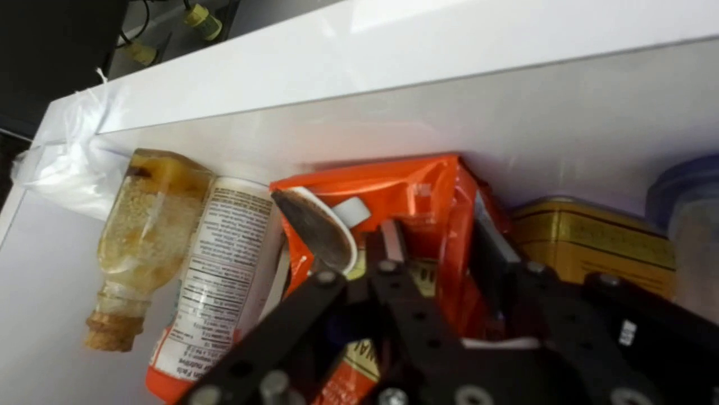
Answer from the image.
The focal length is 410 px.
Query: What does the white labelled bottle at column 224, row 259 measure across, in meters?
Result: I'd say 0.05 m.
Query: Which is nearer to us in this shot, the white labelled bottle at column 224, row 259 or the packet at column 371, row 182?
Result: That would be the packet.
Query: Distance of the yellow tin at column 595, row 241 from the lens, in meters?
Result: 0.17 m or so.
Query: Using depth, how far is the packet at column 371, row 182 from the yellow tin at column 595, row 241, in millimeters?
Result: ~94 mm
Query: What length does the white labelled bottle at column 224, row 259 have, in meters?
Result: Approximately 0.13 m.
